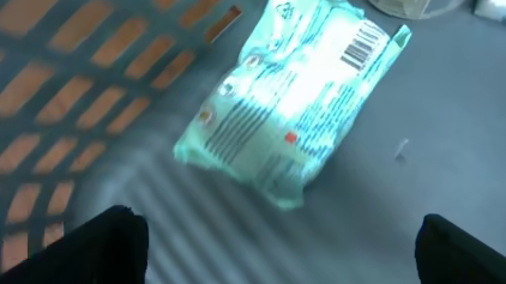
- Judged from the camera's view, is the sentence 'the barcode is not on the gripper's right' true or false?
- false
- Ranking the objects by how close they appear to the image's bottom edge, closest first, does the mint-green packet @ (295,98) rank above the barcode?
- yes
